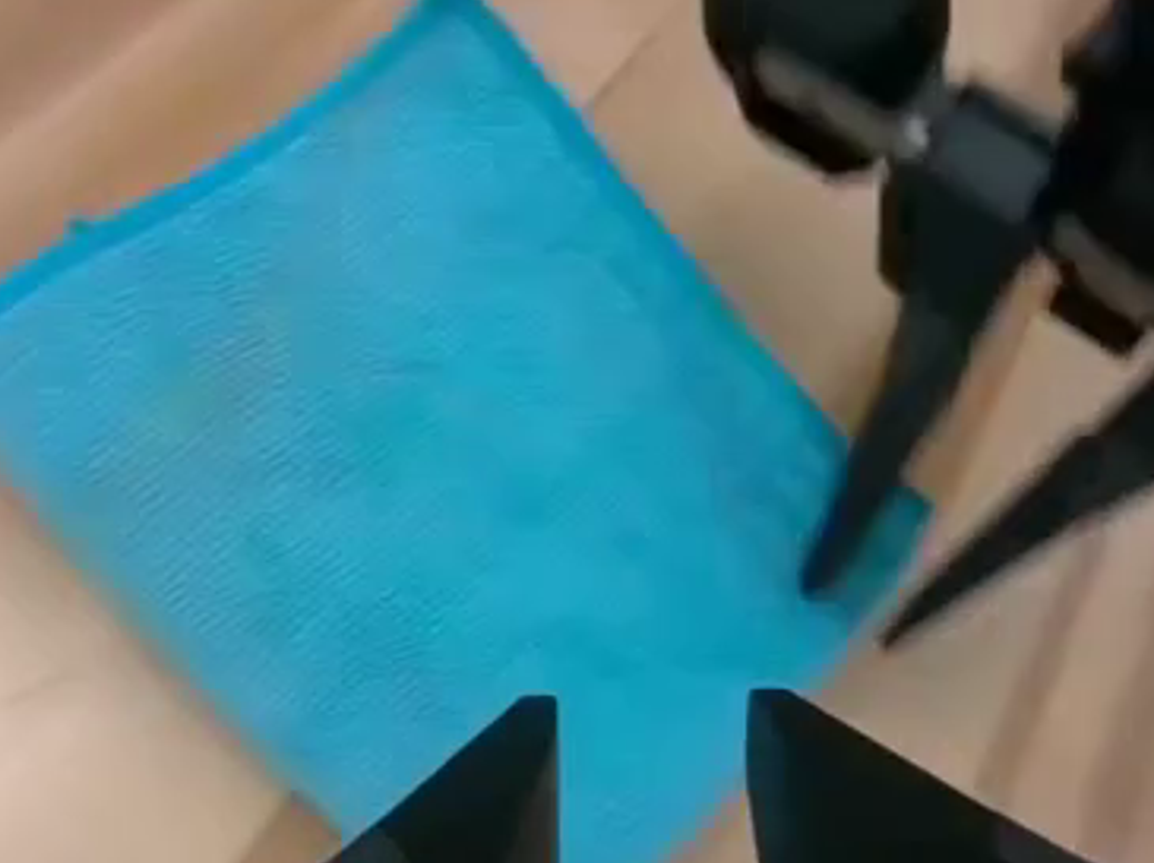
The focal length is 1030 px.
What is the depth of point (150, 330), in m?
0.20
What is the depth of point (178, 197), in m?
0.21
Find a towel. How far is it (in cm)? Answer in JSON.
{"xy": [387, 485], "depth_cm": 20.5}
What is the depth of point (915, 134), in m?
0.19
